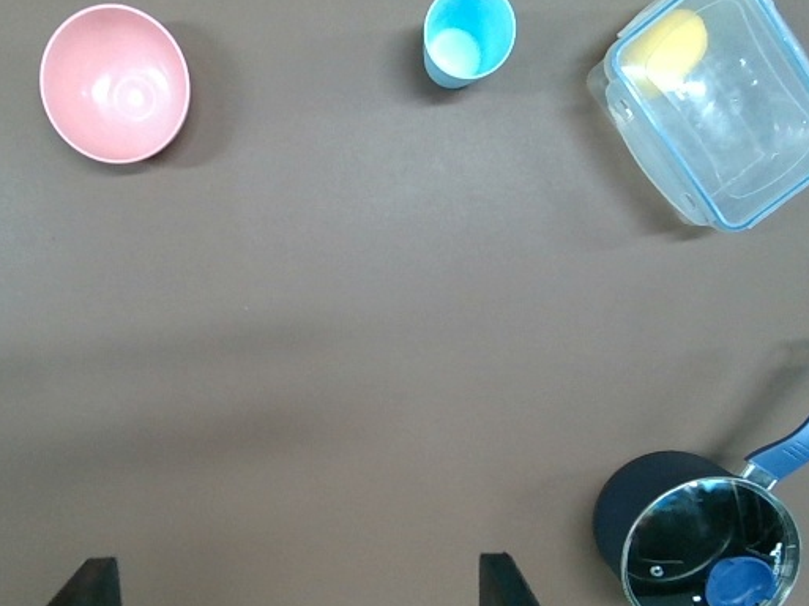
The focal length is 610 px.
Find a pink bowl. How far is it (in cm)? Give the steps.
Location: (115, 92)
Endpoints: (62, 136), (167, 31)
Size in the image = √((167 - 62)² + (136 - 31)²) = 148 px
Actual size ≈ 13.4 cm
Distance = focal length · actual size / size in the image = 610 · 13.4 / 148 = 55.2 cm
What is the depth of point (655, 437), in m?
0.645
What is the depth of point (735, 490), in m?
0.581
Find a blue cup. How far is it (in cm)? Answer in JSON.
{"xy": [470, 26], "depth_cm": 55.6}
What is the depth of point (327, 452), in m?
0.652
